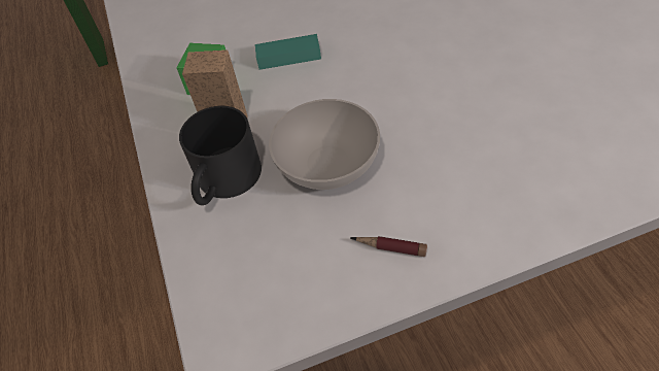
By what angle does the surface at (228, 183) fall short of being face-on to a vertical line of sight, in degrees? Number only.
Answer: 90
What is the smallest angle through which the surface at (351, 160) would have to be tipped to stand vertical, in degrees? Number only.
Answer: 83
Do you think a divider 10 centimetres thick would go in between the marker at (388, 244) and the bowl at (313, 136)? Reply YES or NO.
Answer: NO
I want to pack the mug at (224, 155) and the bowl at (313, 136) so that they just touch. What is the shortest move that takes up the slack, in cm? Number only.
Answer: 2
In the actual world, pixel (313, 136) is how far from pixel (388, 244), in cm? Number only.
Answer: 20
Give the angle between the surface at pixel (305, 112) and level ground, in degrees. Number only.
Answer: 74
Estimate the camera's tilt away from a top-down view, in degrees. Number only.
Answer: 38
